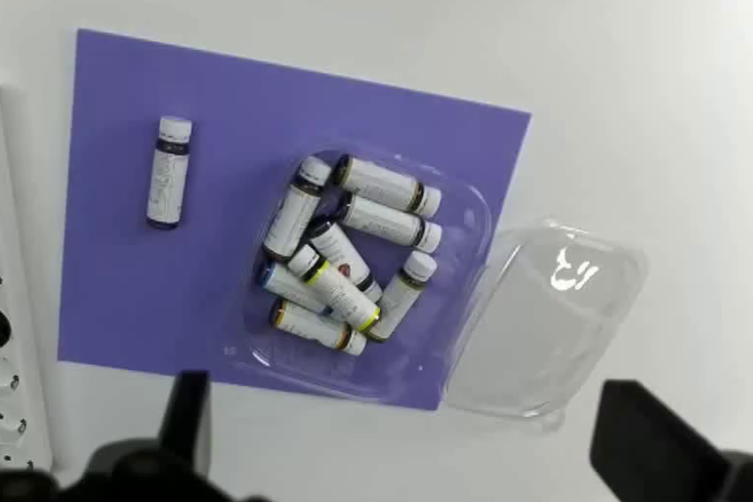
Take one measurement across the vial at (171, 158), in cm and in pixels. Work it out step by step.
Actual size ≈ 8.0 cm
Opposite edges: (161, 229), (177, 117)
Size in pixels = √((177 - 161)² + (229 - 117)²) = 113 px
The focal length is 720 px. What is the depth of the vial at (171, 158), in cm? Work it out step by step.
Depth = focal length × actual size / size in pixels = 720 × 8.0 / 113 = 51.0 cm
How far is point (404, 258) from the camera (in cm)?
55.8
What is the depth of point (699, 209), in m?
0.564
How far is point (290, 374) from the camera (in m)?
0.610
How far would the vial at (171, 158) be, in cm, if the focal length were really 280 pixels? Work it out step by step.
Depth = focal length × actual size / size in pixels = 280 × 8.0 / 113 = 19.8 cm
